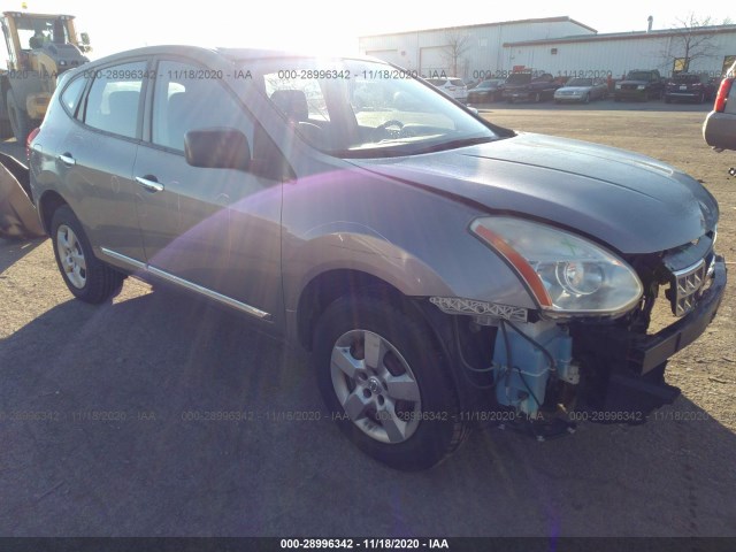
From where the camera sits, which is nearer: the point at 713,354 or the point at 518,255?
the point at 518,255

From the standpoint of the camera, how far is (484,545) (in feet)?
7.06

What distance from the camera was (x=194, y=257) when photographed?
10.3ft

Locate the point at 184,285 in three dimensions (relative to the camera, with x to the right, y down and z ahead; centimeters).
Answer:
(-109, 6, 332)

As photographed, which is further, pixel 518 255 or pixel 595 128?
pixel 595 128

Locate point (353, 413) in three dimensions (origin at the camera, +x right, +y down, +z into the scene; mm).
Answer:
(-66, 634, 2588)

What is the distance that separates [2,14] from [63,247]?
38.6 ft

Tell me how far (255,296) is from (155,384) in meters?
0.96

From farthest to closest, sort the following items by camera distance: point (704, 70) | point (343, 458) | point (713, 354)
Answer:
point (704, 70), point (713, 354), point (343, 458)

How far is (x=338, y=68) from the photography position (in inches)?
135

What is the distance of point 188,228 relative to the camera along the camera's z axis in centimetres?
308

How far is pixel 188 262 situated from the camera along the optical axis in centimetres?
321

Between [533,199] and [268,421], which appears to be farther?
[268,421]

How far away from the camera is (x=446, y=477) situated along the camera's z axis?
2502mm

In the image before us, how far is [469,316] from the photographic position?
216cm

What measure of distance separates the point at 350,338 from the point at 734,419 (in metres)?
1.98

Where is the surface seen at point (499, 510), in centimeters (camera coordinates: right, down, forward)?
(54, 97, 232)

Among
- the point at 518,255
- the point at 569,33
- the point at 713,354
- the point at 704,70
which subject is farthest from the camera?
the point at 569,33

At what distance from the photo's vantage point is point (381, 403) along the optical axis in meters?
2.49

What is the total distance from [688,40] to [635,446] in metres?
47.0

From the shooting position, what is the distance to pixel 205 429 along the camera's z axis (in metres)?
2.90

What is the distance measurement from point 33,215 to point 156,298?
2851 mm

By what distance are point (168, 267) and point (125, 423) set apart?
938 mm
